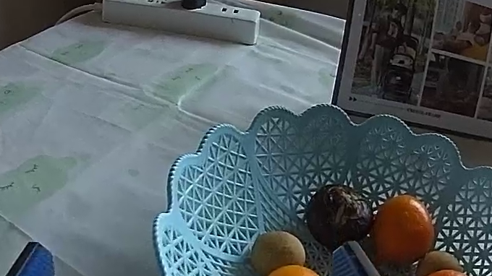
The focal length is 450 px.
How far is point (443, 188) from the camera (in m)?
0.25
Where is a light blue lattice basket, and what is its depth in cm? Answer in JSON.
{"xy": [215, 188], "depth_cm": 23.6}
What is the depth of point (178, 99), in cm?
37.6
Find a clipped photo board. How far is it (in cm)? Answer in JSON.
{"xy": [469, 65], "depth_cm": 35.4}
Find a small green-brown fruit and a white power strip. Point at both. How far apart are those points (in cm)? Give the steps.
Small green-brown fruit: pixel (277, 250), depth ≈ 21.4 cm
White power strip: pixel (179, 15), depth ≈ 49.7 cm
Gap in the image plane ≈ 20.1 cm
Depth gap = 49.7 − 21.4 = 28.3 cm
Straight-line distance = √(gap in the image plane² + depth gap²) = √(20.1² + 28.3²) = 34.7 cm
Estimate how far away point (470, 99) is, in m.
0.36
